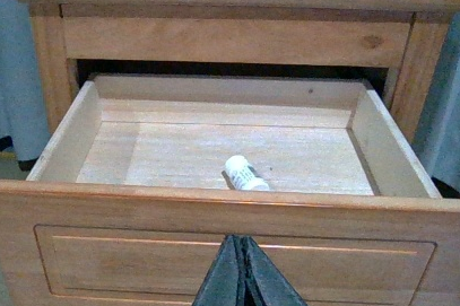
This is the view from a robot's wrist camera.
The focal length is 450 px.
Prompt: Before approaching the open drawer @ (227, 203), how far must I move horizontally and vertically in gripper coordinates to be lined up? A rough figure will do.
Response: 1 cm right / 11 cm down

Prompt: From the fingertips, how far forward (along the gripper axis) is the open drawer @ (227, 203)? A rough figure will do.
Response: About 17 cm

